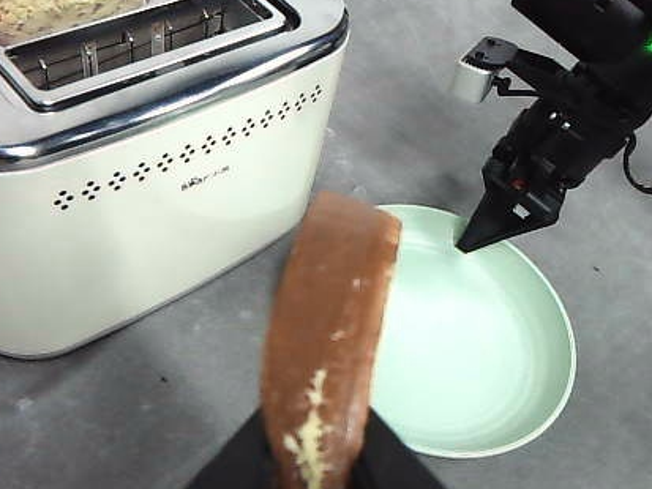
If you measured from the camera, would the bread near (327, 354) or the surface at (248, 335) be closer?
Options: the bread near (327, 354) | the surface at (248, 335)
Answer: the bread near (327, 354)
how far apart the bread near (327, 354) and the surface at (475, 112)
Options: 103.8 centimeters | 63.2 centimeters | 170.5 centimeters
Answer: 63.2 centimeters
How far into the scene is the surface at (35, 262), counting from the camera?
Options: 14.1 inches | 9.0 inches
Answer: 14.1 inches
